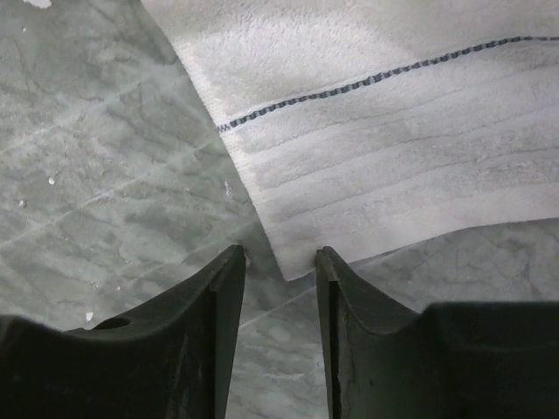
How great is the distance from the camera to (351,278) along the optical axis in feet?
0.339

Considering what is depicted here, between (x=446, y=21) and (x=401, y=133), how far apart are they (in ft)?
0.131

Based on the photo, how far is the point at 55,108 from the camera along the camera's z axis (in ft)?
0.432

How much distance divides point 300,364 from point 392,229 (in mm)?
76

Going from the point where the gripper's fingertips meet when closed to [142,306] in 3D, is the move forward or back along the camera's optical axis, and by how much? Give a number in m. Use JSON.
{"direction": "back", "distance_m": 0.062}

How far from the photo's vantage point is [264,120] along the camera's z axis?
0.136 metres

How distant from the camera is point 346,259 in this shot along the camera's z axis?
0.514 ft

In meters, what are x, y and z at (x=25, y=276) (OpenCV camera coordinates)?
(-0.100, 0.026, 0.152)

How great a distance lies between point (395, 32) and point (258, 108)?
5.3cm

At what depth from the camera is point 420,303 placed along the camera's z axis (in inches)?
6.53

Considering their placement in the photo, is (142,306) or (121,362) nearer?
(121,362)

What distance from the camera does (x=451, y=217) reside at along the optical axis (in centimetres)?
15.2

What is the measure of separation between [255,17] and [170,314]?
0.318ft

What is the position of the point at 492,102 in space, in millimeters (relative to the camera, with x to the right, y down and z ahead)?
(78, -39, 135)

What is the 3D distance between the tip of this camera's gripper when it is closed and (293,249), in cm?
0.7

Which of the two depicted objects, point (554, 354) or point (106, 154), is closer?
point (554, 354)

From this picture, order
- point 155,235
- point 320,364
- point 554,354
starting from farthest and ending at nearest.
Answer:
point 320,364, point 155,235, point 554,354

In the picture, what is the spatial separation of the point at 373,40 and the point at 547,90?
66mm

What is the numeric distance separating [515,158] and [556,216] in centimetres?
3.4

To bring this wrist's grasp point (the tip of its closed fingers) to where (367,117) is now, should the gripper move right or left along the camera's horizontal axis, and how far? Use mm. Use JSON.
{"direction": "right", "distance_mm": 32}

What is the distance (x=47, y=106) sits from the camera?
0.431 ft

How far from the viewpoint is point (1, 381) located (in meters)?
0.035

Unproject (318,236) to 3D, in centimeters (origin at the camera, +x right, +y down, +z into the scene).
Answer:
(1.6, 1.1, 15.2)

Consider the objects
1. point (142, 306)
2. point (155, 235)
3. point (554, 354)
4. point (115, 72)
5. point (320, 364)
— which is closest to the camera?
point (554, 354)

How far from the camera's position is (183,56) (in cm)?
12.8

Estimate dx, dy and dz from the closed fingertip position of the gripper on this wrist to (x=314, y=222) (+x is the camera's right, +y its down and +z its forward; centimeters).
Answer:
(1.4, -1.3, 0.1)

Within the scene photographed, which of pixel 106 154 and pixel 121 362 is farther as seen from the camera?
pixel 106 154
